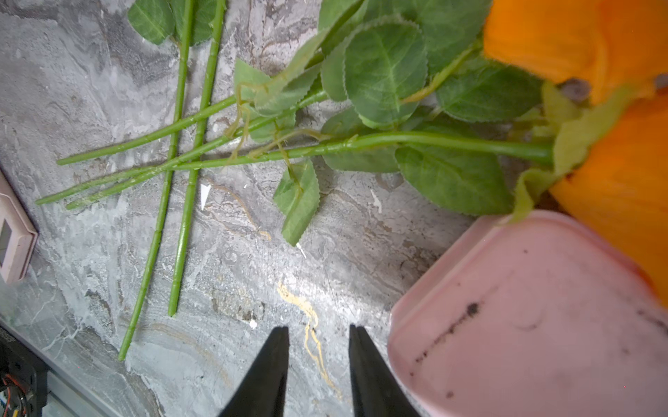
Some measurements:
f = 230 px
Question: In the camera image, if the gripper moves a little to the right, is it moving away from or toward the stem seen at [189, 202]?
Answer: Away from.

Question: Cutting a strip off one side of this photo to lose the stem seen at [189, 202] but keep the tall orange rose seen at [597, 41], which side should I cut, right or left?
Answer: Left.

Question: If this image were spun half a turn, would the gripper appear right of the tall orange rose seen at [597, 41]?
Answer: Yes.

